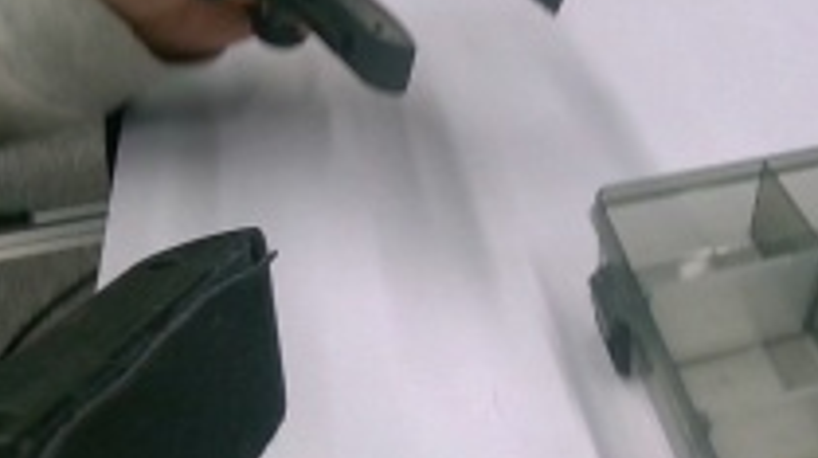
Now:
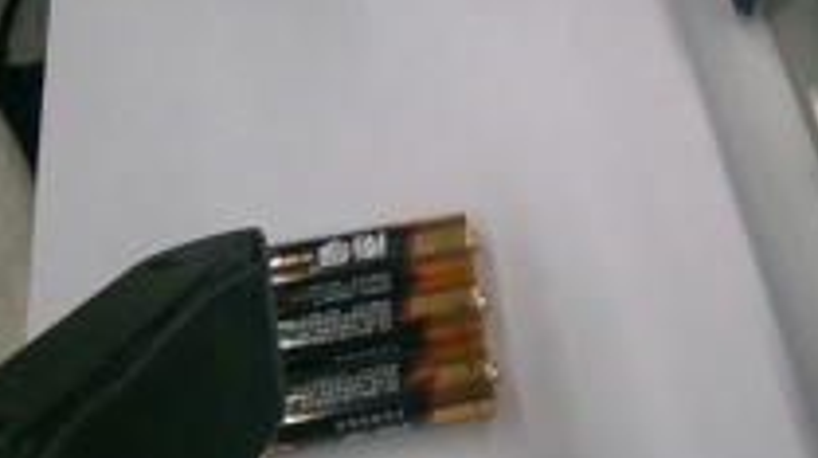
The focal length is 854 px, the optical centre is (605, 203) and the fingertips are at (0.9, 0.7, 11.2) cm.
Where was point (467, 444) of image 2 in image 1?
out of view
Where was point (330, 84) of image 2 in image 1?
[299, 456]
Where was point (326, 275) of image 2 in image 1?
out of view
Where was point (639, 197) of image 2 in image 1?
out of view
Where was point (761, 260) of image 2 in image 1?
out of view
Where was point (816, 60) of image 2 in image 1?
[672, 412]
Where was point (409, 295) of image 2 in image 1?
out of view
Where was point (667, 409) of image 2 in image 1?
out of view
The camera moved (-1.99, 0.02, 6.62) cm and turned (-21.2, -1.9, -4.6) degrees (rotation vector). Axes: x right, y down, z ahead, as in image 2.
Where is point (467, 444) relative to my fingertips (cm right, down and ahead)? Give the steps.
Same point in image 1: out of view, so can't triangulate
Estimated depth ≈ 17.2 cm
Right of the camera = (x − centre x) × depth / focal length = (467 − 605) × 17.2 / 854 = -2.8 cm
Down from the camera = (y − centre y) × depth / focal length = (444 − 203) × 17.2 / 854 = 4.9 cm
From the fingertips = (right, down, depth) − fingertips = (-2.8, 4.9, 17.2) − (0.9, 0.7, 11.2) = (-3.7, 4.2, 6.0) cm
Between the fingers? no
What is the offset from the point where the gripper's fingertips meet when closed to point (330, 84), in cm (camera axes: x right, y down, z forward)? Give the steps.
Same point in image 1: (299, 456)
Lens distortion: small, but the point shifts too little to triangulate reliably
Estimated depth ≈ 21.0 cm
Right of the camera = (x − centre x) × depth / focal length = (330 − 605) × 21.0 / 854 = -6.8 cm
Down from the camera = (y − centre y) × depth / focal length = (84 − 203) × 21.0 / 854 = -2.9 cm
From the fingertips = (right, down, depth) − fingertips = (-6.8, -2.9, 21.0) − (0.9, 0.7, 11.2) = (-7.7, -3.6, 9.8) cm
Between the fingers? no
